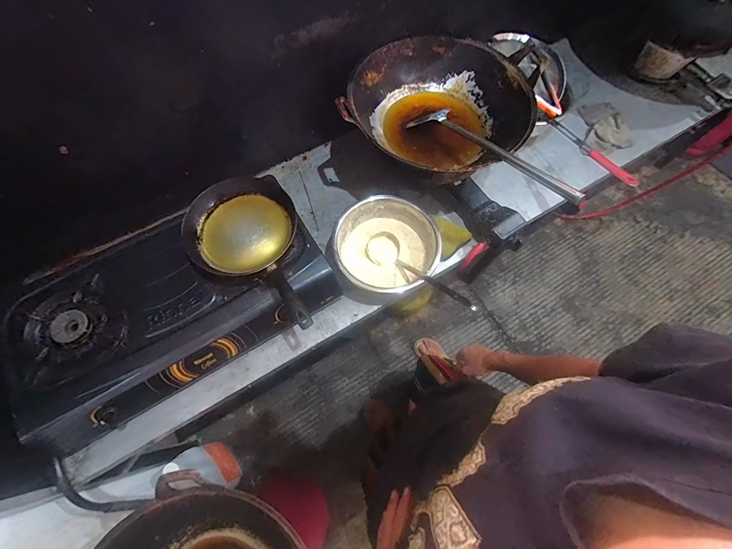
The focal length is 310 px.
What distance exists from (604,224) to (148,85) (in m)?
1.96

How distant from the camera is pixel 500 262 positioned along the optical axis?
1.56 meters

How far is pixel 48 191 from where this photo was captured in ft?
2.51

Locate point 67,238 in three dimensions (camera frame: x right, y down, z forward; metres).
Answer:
(-0.761, -0.091, 0.802)

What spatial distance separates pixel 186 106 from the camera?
0.82 metres

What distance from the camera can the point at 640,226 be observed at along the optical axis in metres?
1.60

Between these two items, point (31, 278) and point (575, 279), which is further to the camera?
point (575, 279)

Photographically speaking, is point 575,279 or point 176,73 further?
point 575,279

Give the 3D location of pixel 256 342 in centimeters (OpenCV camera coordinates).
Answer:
(-26.0, 16.2, 74.6)

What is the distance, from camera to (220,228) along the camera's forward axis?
732 millimetres

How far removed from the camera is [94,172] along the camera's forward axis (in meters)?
0.80

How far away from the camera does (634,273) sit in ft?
4.93

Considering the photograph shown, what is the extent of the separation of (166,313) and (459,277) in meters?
1.20

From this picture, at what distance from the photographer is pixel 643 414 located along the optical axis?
214 millimetres

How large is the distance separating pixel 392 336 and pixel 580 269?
0.98 m

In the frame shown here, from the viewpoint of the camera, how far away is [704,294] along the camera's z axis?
4.738 ft

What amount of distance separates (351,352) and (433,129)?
955 mm

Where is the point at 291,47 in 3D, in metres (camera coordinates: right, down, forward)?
(-0.189, -0.576, 0.795)

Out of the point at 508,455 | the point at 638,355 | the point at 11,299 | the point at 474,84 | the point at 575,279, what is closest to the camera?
the point at 508,455

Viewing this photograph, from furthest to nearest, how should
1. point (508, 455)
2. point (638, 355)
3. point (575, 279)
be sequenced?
point (575, 279)
point (638, 355)
point (508, 455)

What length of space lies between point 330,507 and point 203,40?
1.52 metres

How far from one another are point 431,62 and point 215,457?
1444 millimetres

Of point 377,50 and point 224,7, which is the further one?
point 377,50
